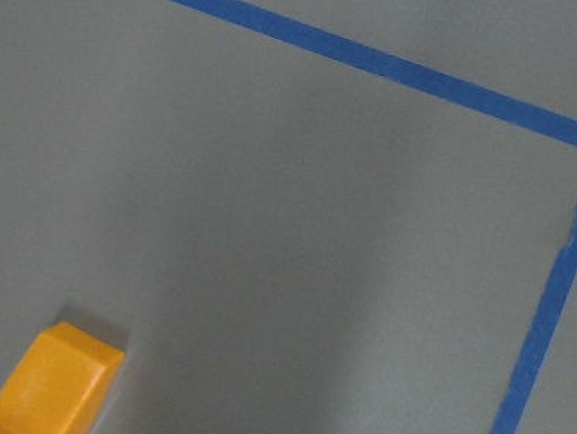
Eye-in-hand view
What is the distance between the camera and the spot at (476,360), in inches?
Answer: It's roughly 11.2 inches from the lens.
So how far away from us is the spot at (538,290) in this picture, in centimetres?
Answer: That's 27.9 centimetres.
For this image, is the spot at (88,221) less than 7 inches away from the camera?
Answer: no
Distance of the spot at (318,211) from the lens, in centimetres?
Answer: Roughly 29.0 centimetres.
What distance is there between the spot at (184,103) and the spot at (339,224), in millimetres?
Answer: That's roughly 83 millimetres.
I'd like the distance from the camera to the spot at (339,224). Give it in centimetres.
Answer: 29.0 centimetres or so.
